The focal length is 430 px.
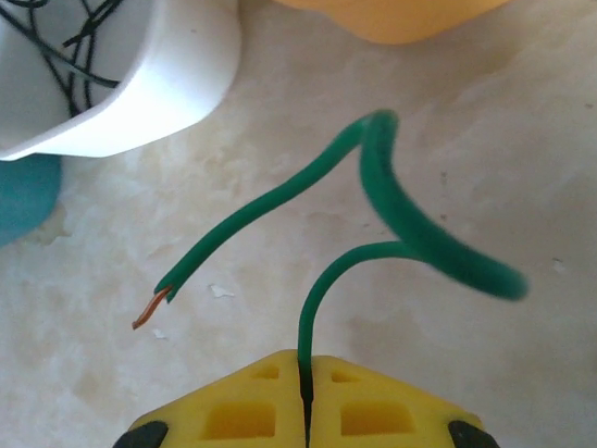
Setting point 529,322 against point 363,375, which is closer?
point 363,375

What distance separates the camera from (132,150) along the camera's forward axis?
0.262 meters

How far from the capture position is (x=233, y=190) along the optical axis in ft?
0.721

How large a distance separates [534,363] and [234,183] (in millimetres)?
152

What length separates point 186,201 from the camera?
23.6cm

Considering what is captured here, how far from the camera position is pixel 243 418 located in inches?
2.85

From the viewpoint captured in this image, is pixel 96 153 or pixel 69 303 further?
pixel 69 303

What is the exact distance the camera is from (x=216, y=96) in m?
0.212

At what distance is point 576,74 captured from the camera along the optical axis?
0.144 m

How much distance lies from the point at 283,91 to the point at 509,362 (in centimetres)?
15.0

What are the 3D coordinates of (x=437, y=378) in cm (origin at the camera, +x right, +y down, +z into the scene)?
(5.4, 6.0, 16.5)

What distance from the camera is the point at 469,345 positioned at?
15.9cm

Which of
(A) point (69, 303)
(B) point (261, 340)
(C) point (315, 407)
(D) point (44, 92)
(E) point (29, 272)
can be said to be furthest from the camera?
(E) point (29, 272)

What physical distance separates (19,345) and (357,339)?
27.7 cm

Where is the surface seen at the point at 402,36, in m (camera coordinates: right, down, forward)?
(0.040, -0.071, 0.160)

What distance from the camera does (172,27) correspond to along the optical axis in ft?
0.534

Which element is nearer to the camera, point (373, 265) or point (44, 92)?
point (373, 265)

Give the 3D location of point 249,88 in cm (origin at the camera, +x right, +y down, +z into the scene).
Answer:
(-2.5, -6.9, 21.6)

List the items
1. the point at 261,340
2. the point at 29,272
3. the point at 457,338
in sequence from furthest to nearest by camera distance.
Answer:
the point at 29,272, the point at 261,340, the point at 457,338

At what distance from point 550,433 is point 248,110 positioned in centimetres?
18.4

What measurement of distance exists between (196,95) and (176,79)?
0.060 feet

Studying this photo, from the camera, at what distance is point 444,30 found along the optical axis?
167 millimetres

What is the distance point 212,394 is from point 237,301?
144mm
